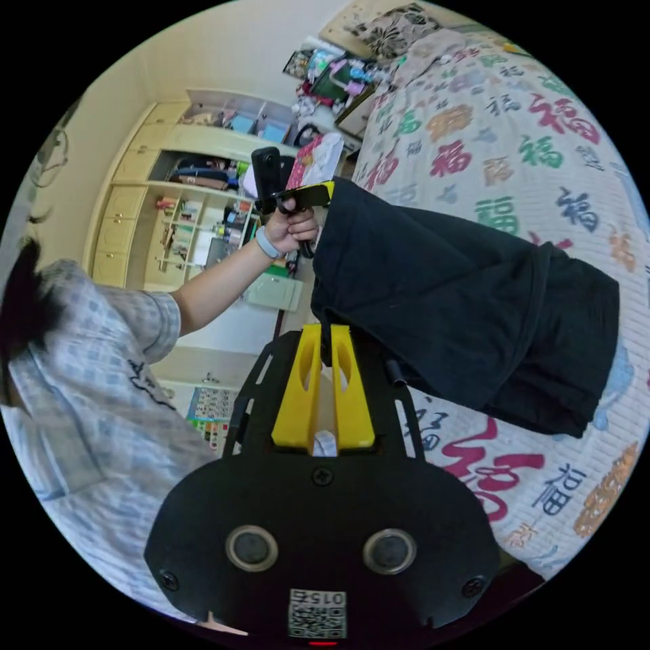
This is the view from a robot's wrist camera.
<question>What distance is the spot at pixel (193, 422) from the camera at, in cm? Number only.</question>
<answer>114.4</answer>
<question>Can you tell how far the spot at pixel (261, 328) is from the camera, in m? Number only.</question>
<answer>2.465</answer>
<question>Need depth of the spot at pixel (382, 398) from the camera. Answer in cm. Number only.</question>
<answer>7.3</answer>
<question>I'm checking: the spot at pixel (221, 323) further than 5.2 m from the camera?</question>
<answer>No</answer>
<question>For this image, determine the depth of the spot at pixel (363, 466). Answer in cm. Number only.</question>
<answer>4.6</answer>
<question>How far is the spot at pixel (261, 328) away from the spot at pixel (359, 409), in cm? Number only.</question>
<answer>256.0</answer>
